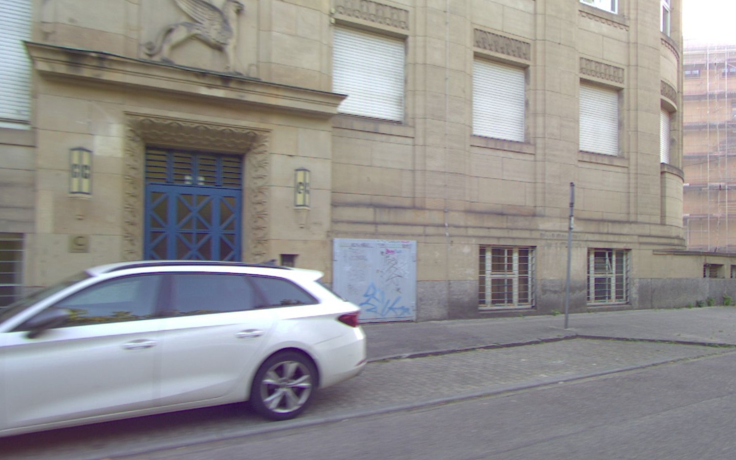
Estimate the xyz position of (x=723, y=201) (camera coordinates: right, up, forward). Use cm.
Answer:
(2458, 189, 3507)

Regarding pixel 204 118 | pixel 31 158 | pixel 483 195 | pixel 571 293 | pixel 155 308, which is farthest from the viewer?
pixel 571 293

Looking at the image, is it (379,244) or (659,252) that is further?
(659,252)

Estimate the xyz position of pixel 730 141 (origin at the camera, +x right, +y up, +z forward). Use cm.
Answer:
(2416, 567, 3400)

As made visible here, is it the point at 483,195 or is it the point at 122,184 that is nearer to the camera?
the point at 122,184

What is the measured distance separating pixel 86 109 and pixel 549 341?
27.2 ft

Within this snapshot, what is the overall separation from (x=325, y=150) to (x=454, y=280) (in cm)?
379

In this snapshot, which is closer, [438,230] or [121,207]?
[121,207]

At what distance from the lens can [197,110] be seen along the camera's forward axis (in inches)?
339

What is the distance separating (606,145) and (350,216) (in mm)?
8075

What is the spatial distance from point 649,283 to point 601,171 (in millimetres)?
3248

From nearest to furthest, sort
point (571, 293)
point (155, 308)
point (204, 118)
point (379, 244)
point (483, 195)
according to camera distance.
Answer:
point (155, 308)
point (204, 118)
point (379, 244)
point (483, 195)
point (571, 293)

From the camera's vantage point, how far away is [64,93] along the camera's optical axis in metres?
7.74

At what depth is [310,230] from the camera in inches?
370

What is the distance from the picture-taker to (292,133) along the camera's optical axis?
9.26m

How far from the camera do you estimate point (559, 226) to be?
12.4 meters

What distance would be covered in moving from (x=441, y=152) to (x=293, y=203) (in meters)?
3.55

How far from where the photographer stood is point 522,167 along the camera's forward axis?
12.1m

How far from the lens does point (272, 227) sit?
911 centimetres

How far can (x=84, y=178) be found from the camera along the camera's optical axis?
7.78 meters

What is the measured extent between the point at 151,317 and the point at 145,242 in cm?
495

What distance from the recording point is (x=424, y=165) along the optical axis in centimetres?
1070

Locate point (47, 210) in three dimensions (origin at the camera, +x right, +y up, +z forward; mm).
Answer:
(-4669, 265, 7590)
